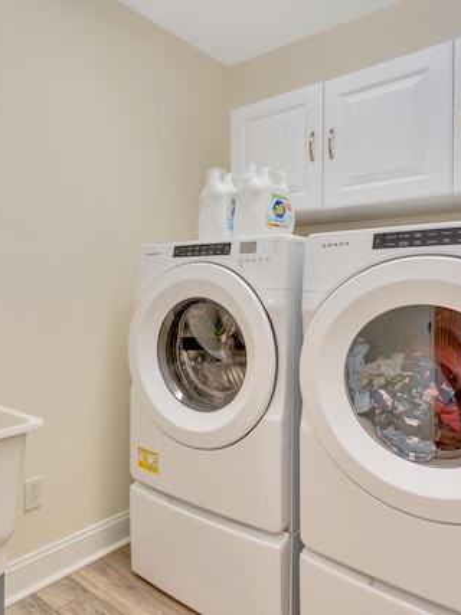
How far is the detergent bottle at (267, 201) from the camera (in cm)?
165.6
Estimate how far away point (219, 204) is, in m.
1.739
